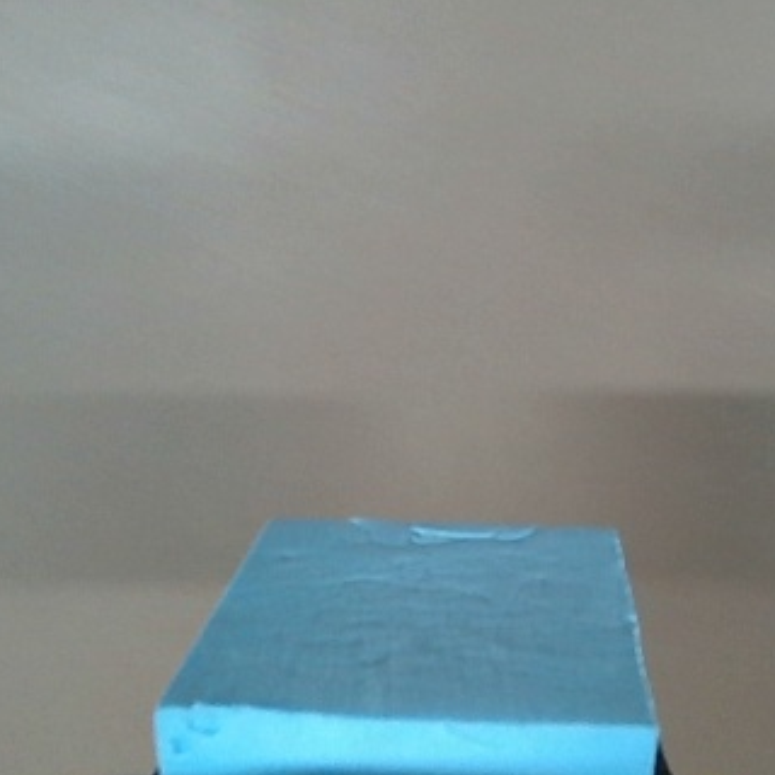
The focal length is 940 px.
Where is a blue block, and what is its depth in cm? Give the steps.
Pixel: (408, 720)
Opposite edges: (158, 747), (654, 757)
Size in the image = √((654 − 158)² + (757 − 747)²) = 496 px
True size ≈ 6.3 cm
Depth = focal length × true size ÷ size in the image = 940 × 6.3 ÷ 496 = 11.9 cm
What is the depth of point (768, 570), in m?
0.295
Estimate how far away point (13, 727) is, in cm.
33.7
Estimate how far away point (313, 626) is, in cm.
13.5
